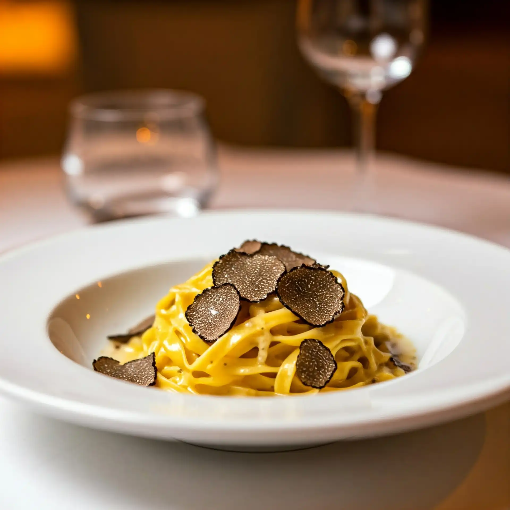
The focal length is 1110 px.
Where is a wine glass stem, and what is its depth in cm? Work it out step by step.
Pixel: (363, 148)
Edges: (361, 93), (365, 209)
Span in pixels = sqrt((365 - 361)**2 + (209 - 93)**2) = 116 px
Actual span ~ 7.6 cm
Depth = focal length * actual span / span in pixels = 1110 * 7.6 / 116 = 72.7 cm
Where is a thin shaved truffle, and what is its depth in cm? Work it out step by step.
Pixel: (249, 274)
Edges: (212, 268), (279, 277)
Span in pixels = sqrt((279 - 212)**2 + (277 - 268)**2) = 68 px
Actual span ~ 3.0 cm
Depth = focal length * actual span / span in pixels = 1110 * 3.0 / 68 = 49.0 cm
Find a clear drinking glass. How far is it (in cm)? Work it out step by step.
Pixel: (140, 154)
Edges: (64, 151), (215, 157)
Span in pixels = sqrt((215 - 64)**2 + (157 - 151)**2) = 151 px
Actual span ~ 9.5 cm
Depth = focal length * actual span / span in pixels = 1110 * 9.5 / 151 = 69.8 cm
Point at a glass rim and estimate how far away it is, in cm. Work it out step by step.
Pixel: (136, 105)
Edges: (69, 107), (204, 103)
Span in pixels = sqrt((204 - 69)**2 + (107 - 103)**2) = 135 px
Actual span ~ 8.7 cm
Depth = focal length * actual span / span in pixels = 1110 * 8.7 / 135 = 71.5 cm
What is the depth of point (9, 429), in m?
0.470
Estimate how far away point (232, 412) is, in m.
0.417
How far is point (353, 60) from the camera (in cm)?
70.8
